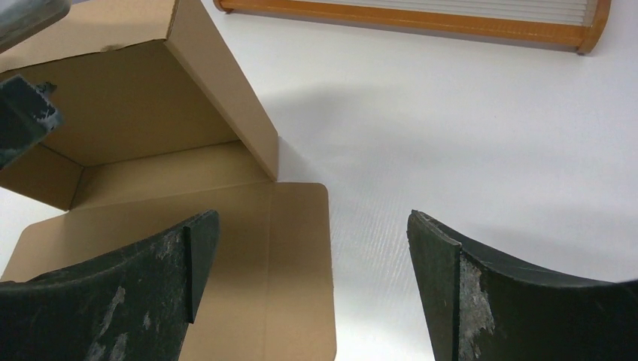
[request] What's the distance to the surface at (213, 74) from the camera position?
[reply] 22.6 cm
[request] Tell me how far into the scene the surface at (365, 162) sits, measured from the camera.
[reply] 31.9 cm
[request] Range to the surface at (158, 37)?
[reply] 18.1 cm
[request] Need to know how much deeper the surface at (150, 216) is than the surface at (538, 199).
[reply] 7.8 cm
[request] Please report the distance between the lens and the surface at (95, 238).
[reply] 34.5 cm
